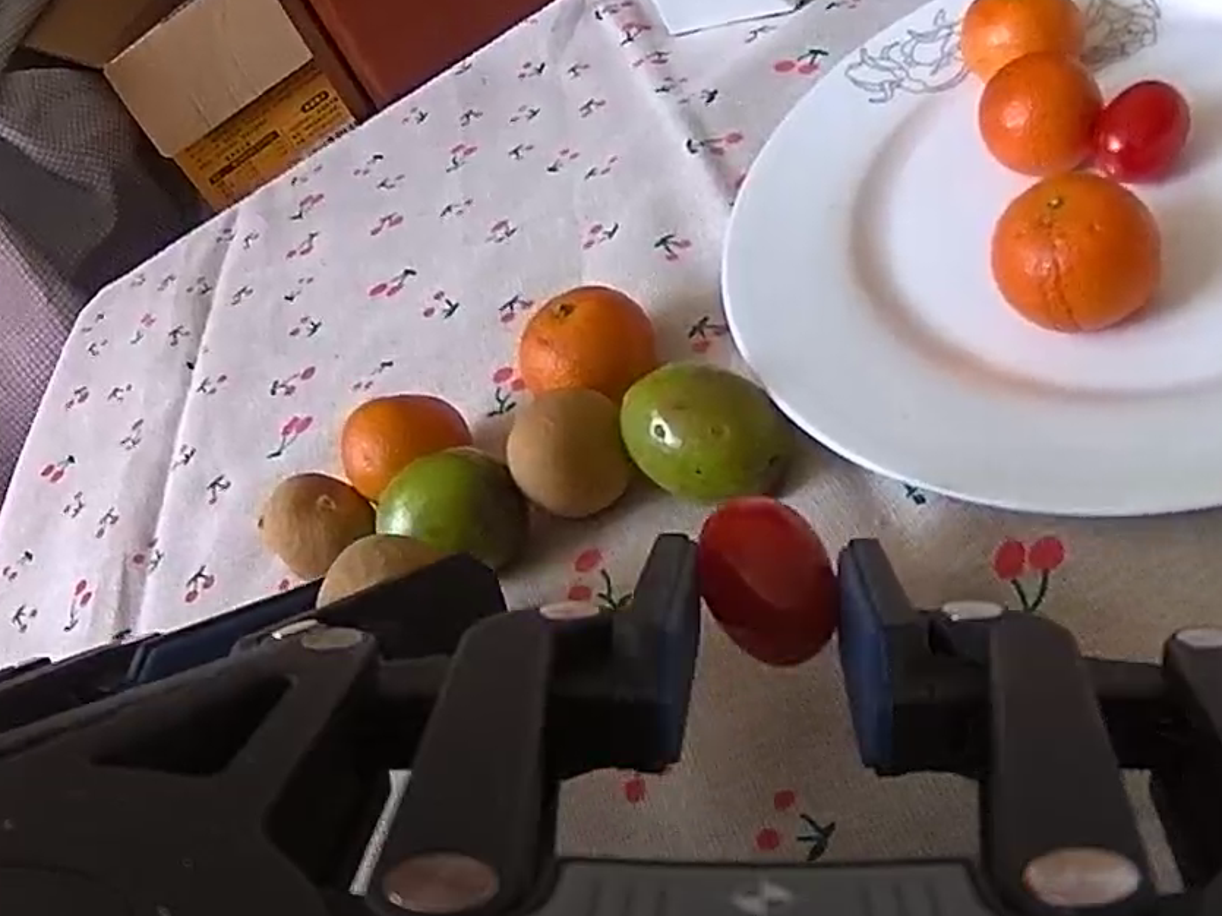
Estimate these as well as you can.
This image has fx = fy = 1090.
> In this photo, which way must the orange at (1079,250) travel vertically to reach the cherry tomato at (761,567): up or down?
down
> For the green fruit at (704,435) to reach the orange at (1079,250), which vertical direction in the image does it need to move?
up
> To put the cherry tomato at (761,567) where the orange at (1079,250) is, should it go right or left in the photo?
right
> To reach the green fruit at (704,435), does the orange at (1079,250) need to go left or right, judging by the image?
left
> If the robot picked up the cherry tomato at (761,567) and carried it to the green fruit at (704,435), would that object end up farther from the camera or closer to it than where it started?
farther
